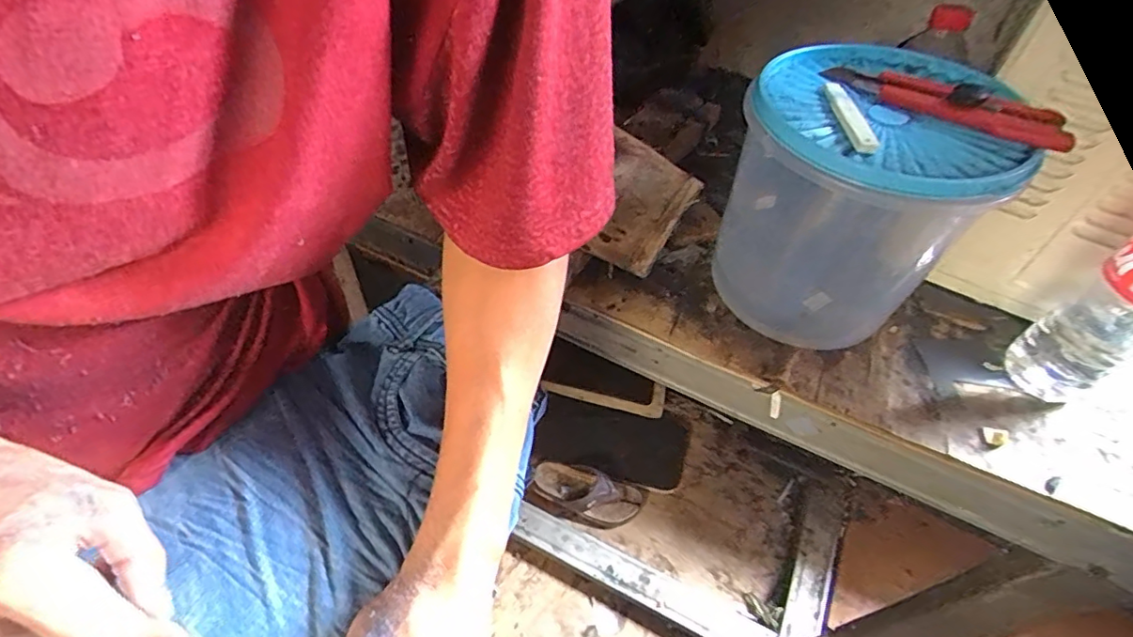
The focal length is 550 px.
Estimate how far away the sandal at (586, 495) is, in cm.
120.0
